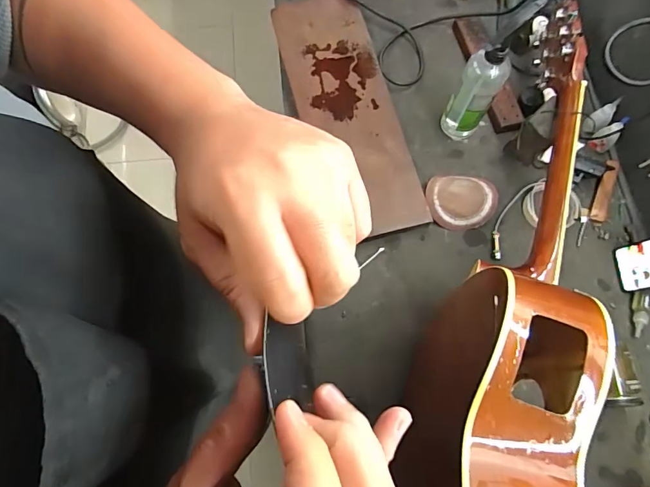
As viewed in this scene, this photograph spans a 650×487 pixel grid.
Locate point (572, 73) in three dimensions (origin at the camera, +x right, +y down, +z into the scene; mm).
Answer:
(375, -259, 657)

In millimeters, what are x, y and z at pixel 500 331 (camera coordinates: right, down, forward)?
(164, 83, 394)

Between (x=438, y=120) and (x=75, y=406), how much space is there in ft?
2.520

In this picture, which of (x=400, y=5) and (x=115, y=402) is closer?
(x=115, y=402)

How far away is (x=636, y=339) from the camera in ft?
2.286

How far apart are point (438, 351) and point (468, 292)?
104 millimetres

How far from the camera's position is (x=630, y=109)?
0.717m

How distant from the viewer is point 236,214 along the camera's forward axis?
0.566ft

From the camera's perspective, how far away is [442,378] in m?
0.632

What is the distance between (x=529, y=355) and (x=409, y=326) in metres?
0.227

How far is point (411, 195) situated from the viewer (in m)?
0.720

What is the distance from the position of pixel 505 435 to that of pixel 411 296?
33.5 cm

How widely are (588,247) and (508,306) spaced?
1.403 ft

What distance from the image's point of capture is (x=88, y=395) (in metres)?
0.167

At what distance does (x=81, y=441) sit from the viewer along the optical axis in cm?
15.9

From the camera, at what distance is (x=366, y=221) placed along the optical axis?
0.752 ft

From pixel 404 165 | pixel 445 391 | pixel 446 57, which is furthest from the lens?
pixel 446 57

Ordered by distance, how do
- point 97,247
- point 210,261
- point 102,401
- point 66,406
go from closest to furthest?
point 66,406 < point 102,401 < point 210,261 < point 97,247

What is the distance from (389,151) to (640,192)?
17.14 inches

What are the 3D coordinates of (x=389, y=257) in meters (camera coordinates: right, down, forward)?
(0.110, 0.024, 0.715)

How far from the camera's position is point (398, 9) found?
875 mm

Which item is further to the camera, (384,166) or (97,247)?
(384,166)
